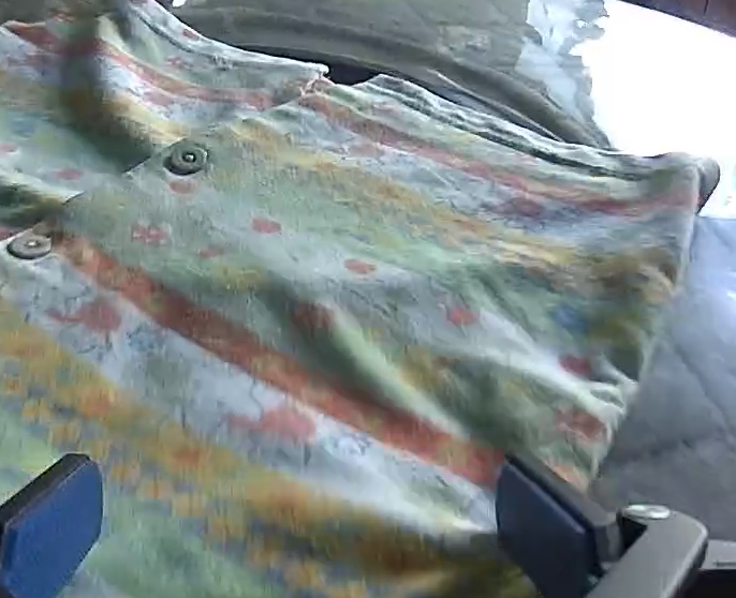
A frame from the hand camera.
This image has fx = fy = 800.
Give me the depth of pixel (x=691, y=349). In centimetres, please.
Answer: approximately 22.2 centimetres
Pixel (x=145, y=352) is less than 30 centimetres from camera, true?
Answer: yes
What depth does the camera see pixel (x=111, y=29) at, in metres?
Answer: approximately 0.352 metres
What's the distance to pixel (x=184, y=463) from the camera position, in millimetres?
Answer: approximately 172 millimetres
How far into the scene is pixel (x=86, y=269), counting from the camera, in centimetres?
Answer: approximately 22.1 centimetres
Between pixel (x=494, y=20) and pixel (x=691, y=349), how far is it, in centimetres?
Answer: approximately 26.8 centimetres
